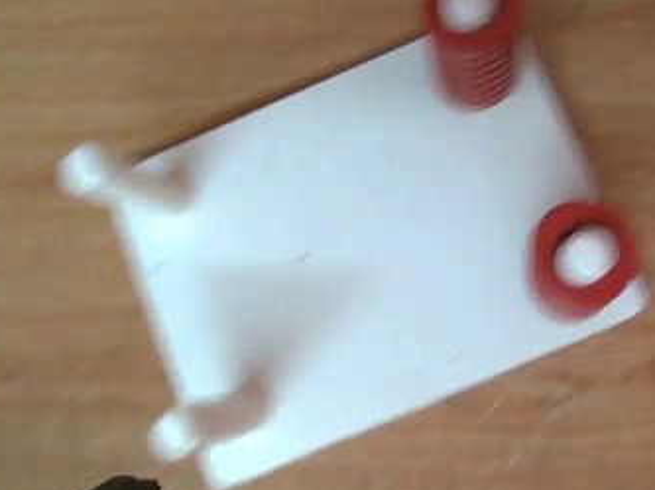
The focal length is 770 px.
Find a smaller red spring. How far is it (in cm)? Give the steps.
Position in the image: (475, 61)
Endpoints: (429, 34), (520, 34)
Size in the image = 520 - 429 = 91 px
True size ≈ 2.6 cm
Depth = focal length * true size / size in the image = 770 * 2.6 / 91 = 22.0 cm
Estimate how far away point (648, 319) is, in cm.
26.9
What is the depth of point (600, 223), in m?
0.21
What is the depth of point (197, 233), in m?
0.27
